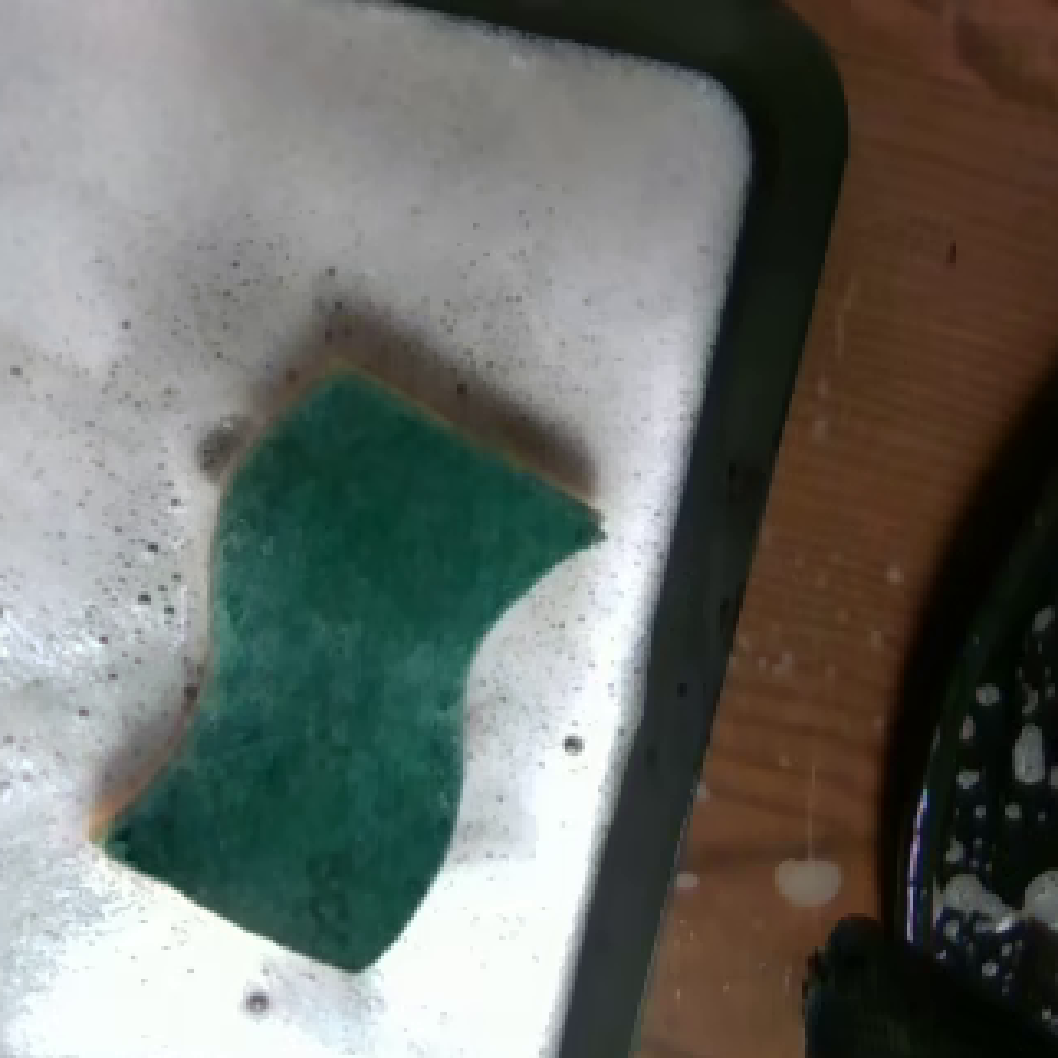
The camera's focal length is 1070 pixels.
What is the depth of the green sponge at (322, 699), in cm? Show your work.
True span: about 11.4 cm
Edge pixels: (220, 911), (452, 432)
Apparent span = sqrt((452 - 220)^2 + (911 - 432)^2) = 532 px
Depth = focal length * true span / apparent span = 1070 * 11.4 / 532 = 22.9 cm
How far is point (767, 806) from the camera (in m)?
0.271
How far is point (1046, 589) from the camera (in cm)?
25.8
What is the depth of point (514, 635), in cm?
24.1
